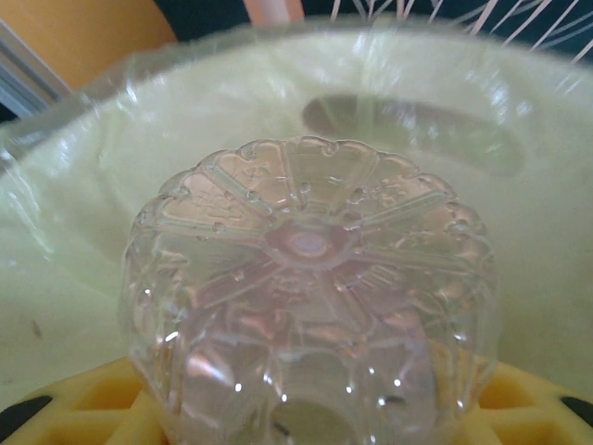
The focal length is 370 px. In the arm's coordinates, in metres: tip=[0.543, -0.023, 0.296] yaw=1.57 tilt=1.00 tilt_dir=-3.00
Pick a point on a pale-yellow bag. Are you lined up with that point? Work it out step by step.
Pale-yellow bag: at (84, 185)
Where the gripper would land, going straight down: (300, 358)
Gap right in the picture ≈ -0.092 m
Gap up in the picture ≈ 0.071 m
Picture right, in the arm's axes = (cos(yaw), sin(yaw)) = (cos(1.57), sin(1.57)) = (0.001, 1.000)
Picture up, in the arm's axes = (-sin(yaw), cos(yaw)) = (-1.000, 0.001)
Move = gap right * picture right + gap up * picture up = -0.092 * (0.001, 1.000) + 0.071 * (-1.000, 0.001) = (-0.071, -0.092) m
Target = tip + move = (0.543, -0.023) + (-0.071, -0.092) = (0.472, -0.115) m
Distance to move = sqrt((-0.071)^2 + (-0.092)^2) = 0.116 m
Lined up (within 0.02 m)? 0.116 >= 0.02, so no
